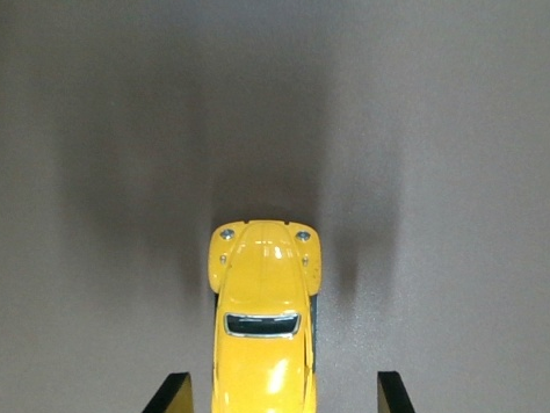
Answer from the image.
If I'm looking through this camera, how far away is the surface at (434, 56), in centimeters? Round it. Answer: 18cm.
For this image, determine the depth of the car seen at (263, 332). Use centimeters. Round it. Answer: 16cm.
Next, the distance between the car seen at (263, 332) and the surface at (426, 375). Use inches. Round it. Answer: 3in.
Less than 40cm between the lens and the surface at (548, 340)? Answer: Yep.
